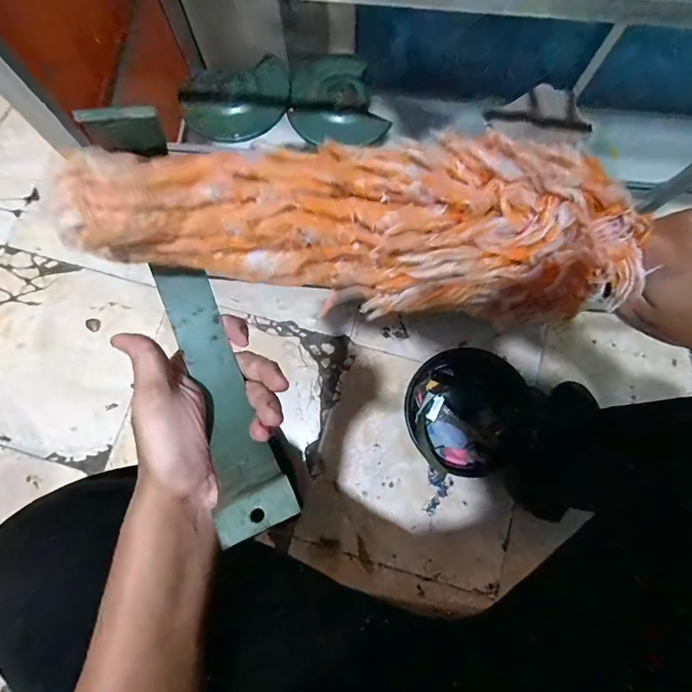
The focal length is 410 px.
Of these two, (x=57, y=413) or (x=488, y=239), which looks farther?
(x=57, y=413)

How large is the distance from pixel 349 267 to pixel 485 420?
638 millimetres

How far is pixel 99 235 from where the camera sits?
20.4 cm

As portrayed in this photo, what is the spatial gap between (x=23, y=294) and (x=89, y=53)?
58.0cm

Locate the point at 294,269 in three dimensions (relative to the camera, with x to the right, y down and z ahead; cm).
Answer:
(-3.0, -4.5, 23.9)

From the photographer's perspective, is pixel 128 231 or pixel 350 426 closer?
pixel 128 231

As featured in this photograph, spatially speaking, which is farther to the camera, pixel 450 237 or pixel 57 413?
pixel 57 413

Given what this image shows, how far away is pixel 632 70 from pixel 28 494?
4.538 feet

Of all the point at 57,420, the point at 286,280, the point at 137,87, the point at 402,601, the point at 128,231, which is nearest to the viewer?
the point at 128,231

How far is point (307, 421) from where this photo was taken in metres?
0.838

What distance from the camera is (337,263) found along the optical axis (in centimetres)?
23.9

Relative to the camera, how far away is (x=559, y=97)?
51.9cm

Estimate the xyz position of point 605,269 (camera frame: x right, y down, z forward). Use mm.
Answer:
(159, -47, 248)

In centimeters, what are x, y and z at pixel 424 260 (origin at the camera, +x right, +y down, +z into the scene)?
(4.4, -4.8, 22.8)

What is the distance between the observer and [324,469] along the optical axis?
0.821m

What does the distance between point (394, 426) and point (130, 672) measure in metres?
0.639

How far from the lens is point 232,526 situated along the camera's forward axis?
0.167 meters

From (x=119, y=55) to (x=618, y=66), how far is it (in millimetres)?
829

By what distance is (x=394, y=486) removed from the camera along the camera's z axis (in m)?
0.814

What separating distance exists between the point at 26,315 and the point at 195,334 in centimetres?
84.3

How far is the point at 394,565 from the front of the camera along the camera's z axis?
782 millimetres

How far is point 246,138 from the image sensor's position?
0.529 m

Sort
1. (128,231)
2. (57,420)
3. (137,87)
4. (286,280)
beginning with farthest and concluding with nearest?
(57,420) → (137,87) → (286,280) → (128,231)
